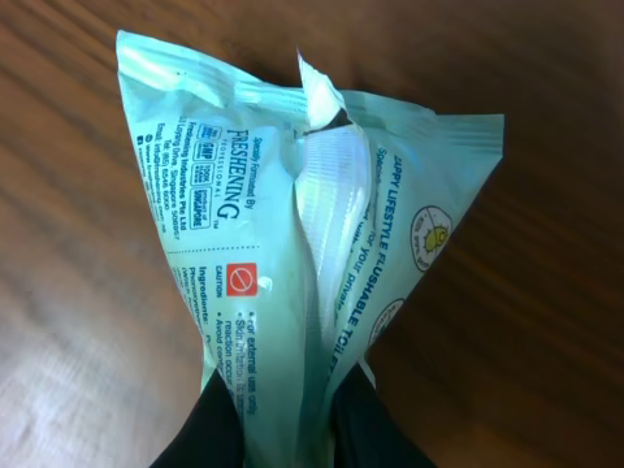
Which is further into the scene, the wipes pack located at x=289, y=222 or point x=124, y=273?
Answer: That would be point x=124, y=273.
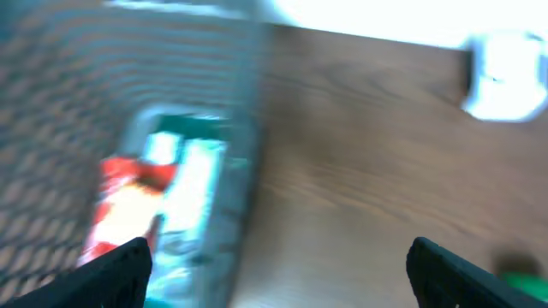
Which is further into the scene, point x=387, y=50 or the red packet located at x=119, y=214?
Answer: That would be point x=387, y=50.
